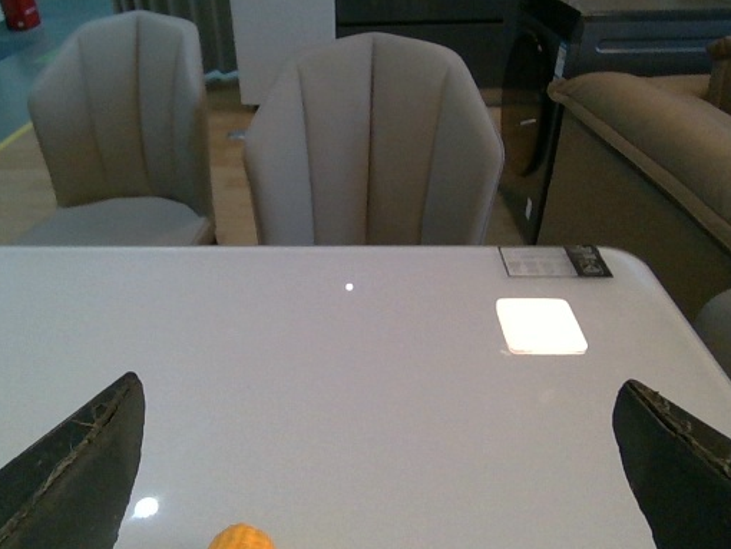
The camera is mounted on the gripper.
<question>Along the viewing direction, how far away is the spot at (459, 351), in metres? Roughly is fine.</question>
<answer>Estimated at 0.64 metres.</answer>
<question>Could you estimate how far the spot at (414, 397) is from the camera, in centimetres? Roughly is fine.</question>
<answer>Estimated at 58 centimetres.</answer>
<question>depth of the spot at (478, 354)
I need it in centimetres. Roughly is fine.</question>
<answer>Maybe 64 centimetres.</answer>
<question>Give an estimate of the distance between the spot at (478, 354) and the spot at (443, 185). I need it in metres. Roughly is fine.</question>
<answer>Best guess: 0.51 metres.</answer>
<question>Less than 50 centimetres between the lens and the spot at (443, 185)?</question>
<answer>no</answer>
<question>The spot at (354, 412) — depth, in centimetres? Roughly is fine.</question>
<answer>56 centimetres, roughly.</answer>
